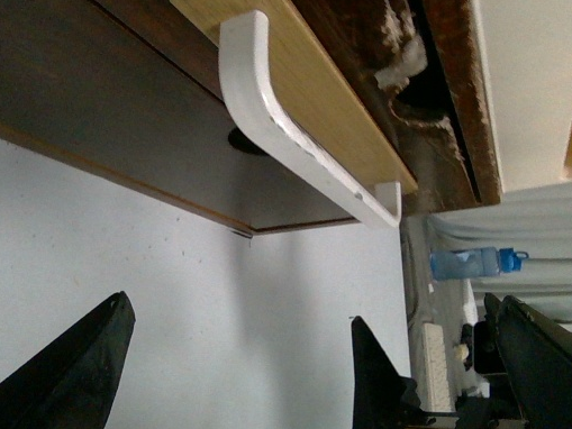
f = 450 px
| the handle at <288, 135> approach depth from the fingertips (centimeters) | 4.9 |
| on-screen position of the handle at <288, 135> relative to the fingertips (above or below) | above |
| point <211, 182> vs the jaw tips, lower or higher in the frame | higher |
